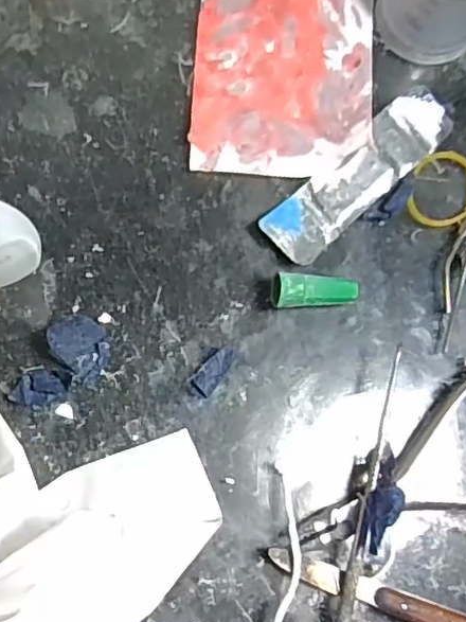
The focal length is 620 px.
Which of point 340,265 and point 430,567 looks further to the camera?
point 340,265

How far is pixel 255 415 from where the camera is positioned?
0.249 metres

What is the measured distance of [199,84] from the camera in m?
0.282

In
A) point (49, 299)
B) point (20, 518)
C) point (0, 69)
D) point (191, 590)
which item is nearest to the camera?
point (20, 518)

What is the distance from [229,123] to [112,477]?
156 mm

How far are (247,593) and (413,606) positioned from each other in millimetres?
62

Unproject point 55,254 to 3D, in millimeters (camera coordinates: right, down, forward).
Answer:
(-74, -23, 255)

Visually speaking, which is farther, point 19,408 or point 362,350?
point 362,350

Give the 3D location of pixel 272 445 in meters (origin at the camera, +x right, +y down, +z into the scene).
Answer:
(0.016, 0.055, 0.247)

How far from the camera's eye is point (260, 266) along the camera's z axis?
10.47 inches

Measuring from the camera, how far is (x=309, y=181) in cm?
27.5

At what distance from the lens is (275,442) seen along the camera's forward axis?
0.811 feet

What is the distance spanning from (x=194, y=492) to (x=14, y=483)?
0.067m

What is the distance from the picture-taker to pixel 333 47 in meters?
0.295

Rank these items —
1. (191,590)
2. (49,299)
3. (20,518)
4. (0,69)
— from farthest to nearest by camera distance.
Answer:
1. (0,69)
2. (49,299)
3. (191,590)
4. (20,518)

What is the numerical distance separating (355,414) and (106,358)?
102 millimetres

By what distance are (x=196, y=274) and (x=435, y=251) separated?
10.0cm

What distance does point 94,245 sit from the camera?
0.258 meters

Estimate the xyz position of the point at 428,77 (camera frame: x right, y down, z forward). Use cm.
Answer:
(8.3, -9.8, 29.7)

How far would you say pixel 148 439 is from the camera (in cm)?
23.9

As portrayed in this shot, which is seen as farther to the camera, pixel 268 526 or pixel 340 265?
pixel 340 265

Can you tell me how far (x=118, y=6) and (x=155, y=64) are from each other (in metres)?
0.032

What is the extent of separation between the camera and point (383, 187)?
0.272 meters
